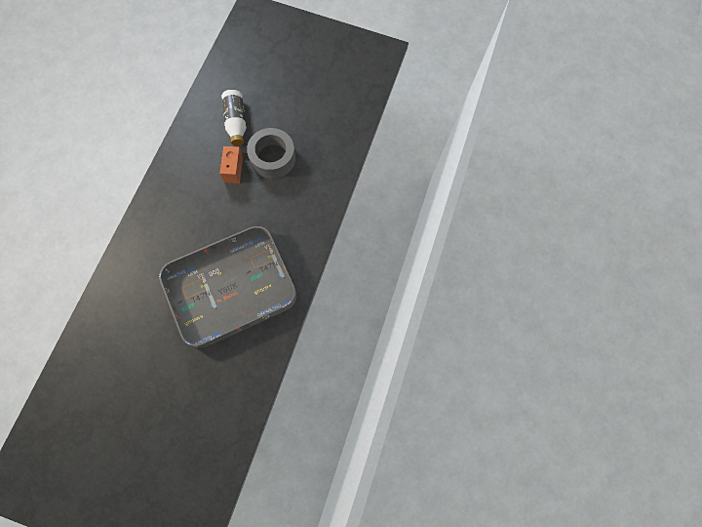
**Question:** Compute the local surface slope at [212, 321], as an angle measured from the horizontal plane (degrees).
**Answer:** 0°.

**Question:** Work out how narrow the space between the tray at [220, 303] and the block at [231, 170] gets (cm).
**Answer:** 14 centimetres.

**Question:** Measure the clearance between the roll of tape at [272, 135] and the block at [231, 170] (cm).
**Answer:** 2 centimetres.

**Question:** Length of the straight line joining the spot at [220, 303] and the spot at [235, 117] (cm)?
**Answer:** 46 centimetres.

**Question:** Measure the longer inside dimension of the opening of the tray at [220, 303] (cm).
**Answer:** 26 centimetres.

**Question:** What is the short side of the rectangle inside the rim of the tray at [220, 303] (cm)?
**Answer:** 20 centimetres.

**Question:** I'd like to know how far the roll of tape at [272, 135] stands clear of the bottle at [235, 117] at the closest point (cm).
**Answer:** 2 centimetres.

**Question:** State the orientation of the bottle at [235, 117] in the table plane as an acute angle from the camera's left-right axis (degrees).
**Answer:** 80°.

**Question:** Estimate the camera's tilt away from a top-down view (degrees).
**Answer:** 16°.

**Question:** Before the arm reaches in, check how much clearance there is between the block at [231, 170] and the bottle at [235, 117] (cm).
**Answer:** 2 centimetres.

